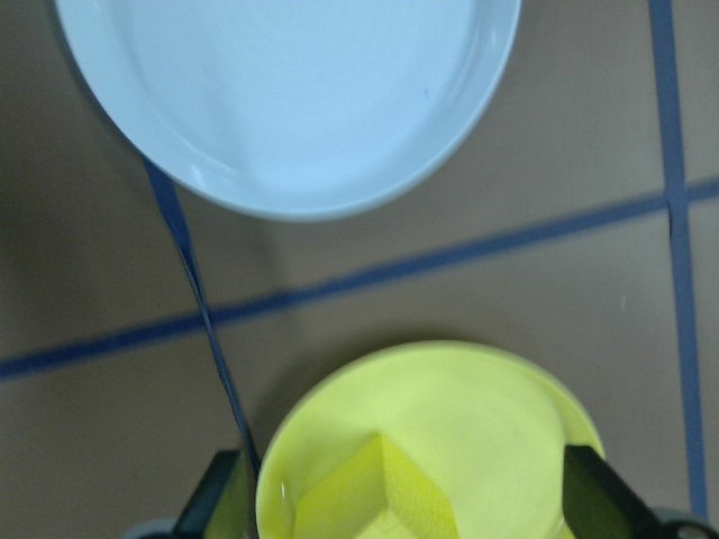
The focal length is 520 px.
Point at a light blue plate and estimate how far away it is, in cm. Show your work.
Location: (293, 91)
Edge pixels: (105, 110), (483, 110)
Span in the image = 483 − 105 = 378 px
True span ≈ 16.4 cm
Distance = focal length × true span / span in the image = 520 × 16.4 / 378 = 22.6 cm
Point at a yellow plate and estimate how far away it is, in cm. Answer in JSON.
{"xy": [449, 383], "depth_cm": 27.3}
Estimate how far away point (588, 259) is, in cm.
26.0
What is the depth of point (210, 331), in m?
0.264
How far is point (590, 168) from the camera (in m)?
0.248
